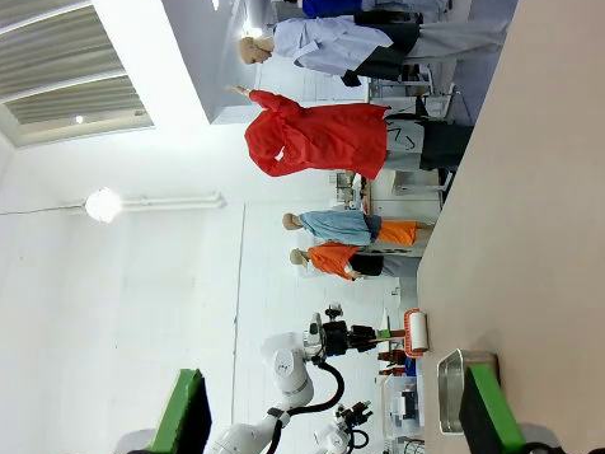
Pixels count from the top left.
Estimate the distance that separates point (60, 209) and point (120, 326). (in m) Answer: About 1.62 metres.
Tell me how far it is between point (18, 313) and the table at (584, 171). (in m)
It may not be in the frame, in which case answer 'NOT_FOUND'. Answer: Close to 5.11 metres.
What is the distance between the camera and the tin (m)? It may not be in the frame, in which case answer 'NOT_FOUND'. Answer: I'd say 0.73 metres.
